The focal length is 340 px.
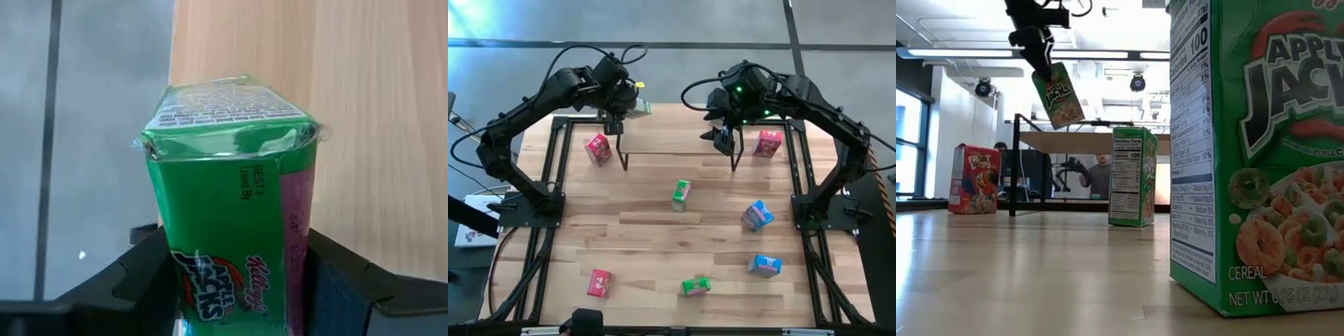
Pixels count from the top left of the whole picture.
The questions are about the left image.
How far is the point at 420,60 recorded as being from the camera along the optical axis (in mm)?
201

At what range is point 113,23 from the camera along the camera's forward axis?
5.060 ft

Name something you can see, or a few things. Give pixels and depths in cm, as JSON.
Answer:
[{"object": "box", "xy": [230, 220], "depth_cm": 7.3}, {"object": "shelf board", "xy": [370, 111], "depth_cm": 20.9}]

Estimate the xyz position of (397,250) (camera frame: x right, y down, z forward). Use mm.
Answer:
(101, 49, 201)

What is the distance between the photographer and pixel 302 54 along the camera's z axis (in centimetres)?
22.5

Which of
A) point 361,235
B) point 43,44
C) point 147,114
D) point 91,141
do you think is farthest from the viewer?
point 43,44

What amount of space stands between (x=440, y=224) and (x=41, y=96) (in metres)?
1.906

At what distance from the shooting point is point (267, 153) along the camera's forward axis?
2.70 inches

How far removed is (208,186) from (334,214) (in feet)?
0.533

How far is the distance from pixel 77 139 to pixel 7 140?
52.7 centimetres

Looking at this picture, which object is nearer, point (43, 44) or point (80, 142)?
point (80, 142)

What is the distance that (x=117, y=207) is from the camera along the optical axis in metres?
1.518

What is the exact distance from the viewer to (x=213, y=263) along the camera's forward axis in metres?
0.076

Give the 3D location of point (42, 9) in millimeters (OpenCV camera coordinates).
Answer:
(-950, -831, 1719)

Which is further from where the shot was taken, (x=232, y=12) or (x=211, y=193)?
(x=232, y=12)

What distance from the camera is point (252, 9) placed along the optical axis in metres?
0.238

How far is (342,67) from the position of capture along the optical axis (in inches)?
8.50

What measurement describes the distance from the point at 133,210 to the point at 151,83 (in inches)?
22.26
